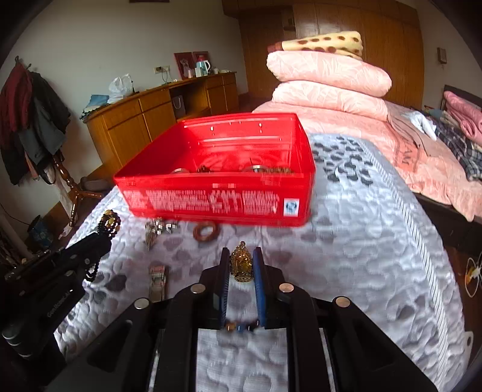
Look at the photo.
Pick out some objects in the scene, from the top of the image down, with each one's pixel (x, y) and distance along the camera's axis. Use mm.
1. pink folded quilt: [345, 72], 594 mm
2. white plastic bag: [121, 87], 1132 mm
3. pink folded quilt: [305, 93], 770 mm
4. wooden desk: [119, 131], 1210 mm
5. brown ring bangle: [256, 168], 276 mm
6. red plastic box: [249, 169], 282 mm
7. brown ring bangle: [197, 235], 198 mm
8. beaded bracelet: [230, 326], 125 mm

